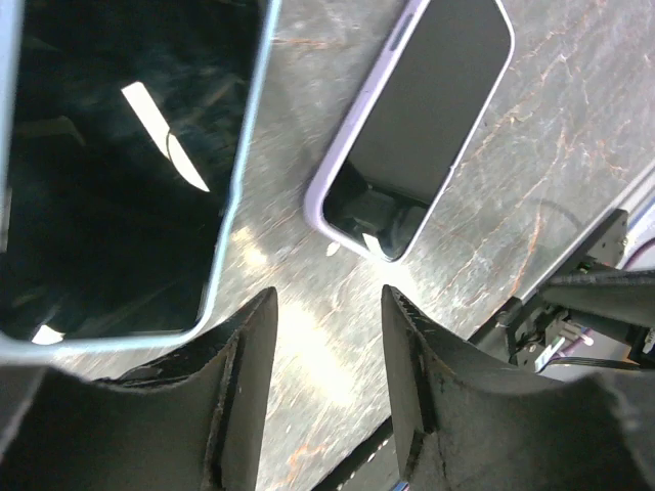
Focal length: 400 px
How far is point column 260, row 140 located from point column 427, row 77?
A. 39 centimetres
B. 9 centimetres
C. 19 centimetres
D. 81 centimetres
B.
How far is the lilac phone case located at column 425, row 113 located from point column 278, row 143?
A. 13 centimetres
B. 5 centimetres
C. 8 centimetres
C.
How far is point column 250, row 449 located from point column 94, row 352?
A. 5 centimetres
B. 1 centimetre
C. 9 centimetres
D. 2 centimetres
C.
